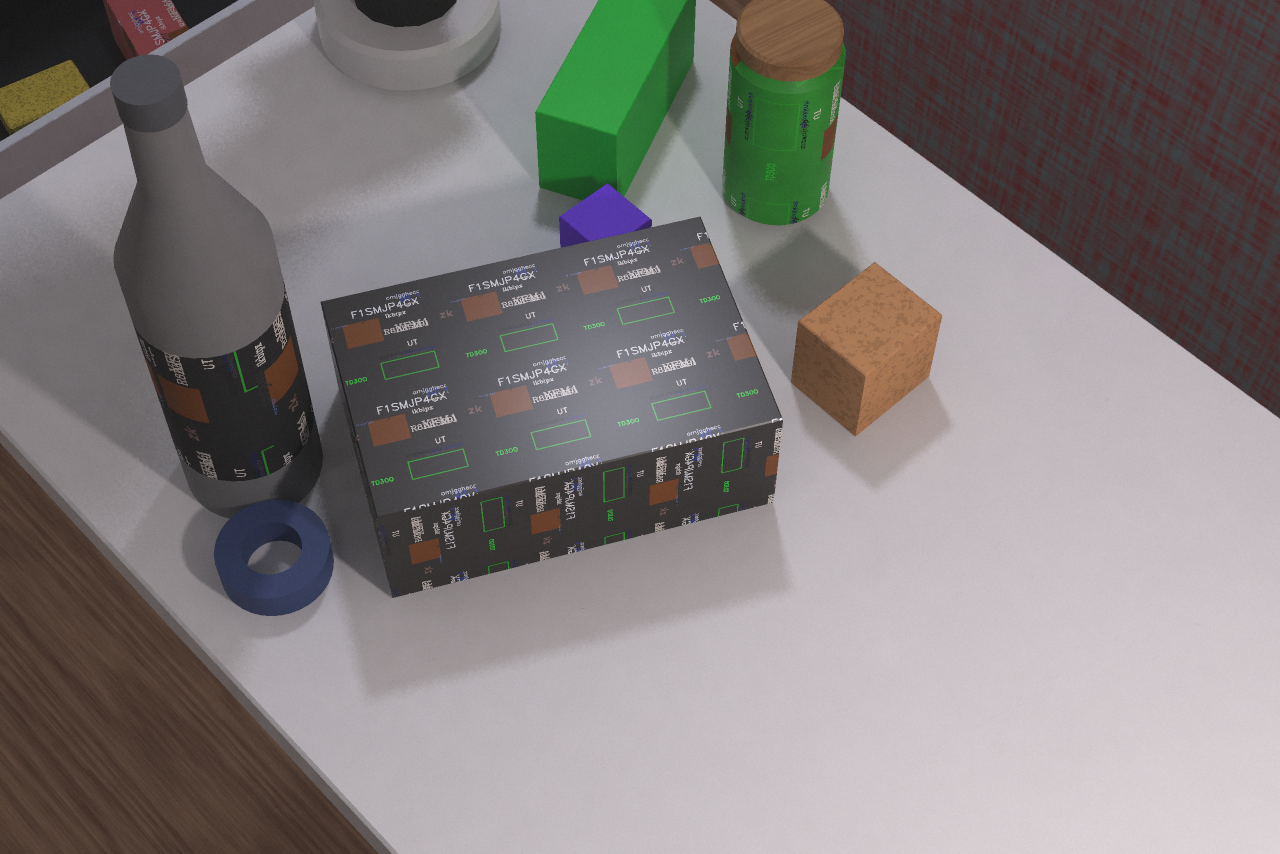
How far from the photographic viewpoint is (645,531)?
1.071m

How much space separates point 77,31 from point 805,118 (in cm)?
135.7

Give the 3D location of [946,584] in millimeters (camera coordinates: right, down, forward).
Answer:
(164, 84, 1059)

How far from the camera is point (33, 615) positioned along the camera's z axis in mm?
2006

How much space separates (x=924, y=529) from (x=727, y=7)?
153.8cm

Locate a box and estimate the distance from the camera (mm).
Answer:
(552, 404), 1023 mm

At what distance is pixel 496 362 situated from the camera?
1038 millimetres

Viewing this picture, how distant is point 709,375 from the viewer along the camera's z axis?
1034 mm

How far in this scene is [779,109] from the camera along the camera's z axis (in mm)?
1108

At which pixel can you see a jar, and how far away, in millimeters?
(782, 109), 1107 millimeters

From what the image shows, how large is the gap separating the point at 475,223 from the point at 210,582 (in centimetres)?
28.1

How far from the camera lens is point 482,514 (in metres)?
1.010

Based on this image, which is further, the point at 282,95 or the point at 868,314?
the point at 282,95

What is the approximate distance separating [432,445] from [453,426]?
0.015 m

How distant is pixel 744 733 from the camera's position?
100.9 centimetres

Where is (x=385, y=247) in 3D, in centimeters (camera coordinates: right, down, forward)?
(-15.3, -10.8, 118.7)

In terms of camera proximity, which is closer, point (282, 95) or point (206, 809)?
point (282, 95)

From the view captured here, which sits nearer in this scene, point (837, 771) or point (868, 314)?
point (837, 771)

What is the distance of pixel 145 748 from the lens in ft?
6.313
